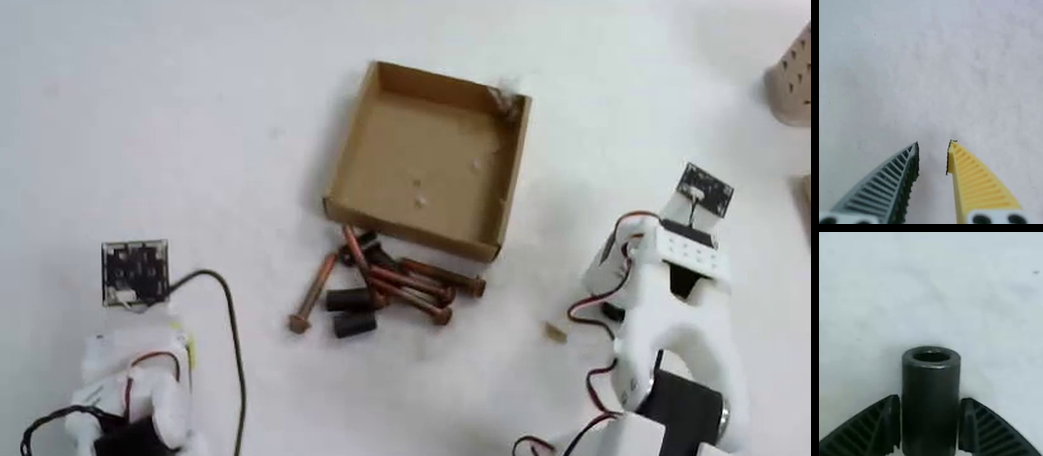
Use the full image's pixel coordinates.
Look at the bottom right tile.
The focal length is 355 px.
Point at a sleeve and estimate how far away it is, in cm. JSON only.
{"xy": [930, 406], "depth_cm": 11.8}
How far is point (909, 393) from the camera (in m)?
0.120
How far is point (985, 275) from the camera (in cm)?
12.6
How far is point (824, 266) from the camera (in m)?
0.123
